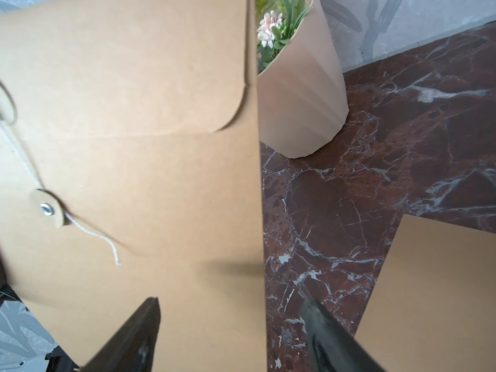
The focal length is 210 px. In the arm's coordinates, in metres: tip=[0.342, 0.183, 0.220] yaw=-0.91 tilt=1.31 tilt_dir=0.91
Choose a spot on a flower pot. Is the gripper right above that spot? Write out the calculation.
Flower pot: at (302, 97)
Going straight down, the gripper lands at: (375, 355)
Error right in the picture ≈ 0.052 m (as if seen from straight overhead; perspective puts the point's pixel left of the landing spot)
Error up in the picture ≈ 0.257 m
Picture right, in the arm's axes = (cos(yaw), sin(yaw)) = (cos(-0.91), sin(-0.91)) = (0.614, -0.790)
Picture up, in the arm's axes = (-sin(yaw), cos(yaw)) = (0.790, 0.614)
Move = error right × picture right + error up × picture up = 0.052 × (0.614, -0.790) + 0.257 × (0.790, 0.614) = (0.235, 0.117) m
Goal = tip + move = (0.342, 0.183) + (0.235, 0.117) = (0.577, 0.300) m
Distance to move = √(0.235² + 0.117²) = 0.263 m
Lined up (within 0.02 m)? 0.263 ≥ 0.02, so no
